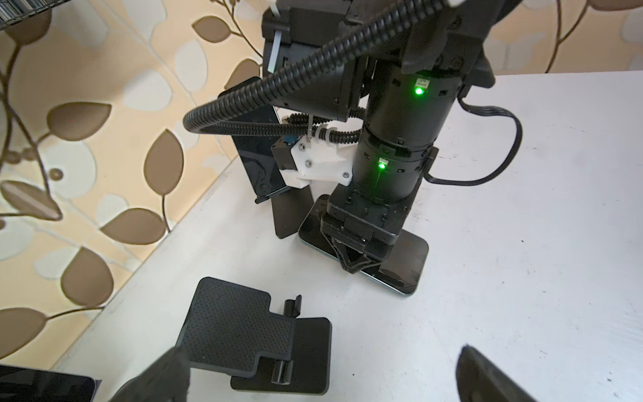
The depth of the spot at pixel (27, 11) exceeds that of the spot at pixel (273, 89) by 0.124 m.
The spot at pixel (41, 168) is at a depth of 0.392 m.
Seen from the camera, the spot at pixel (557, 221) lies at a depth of 0.290 m.
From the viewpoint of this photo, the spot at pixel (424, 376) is 0.247 m away.
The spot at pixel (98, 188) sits 0.449 m from the camera.
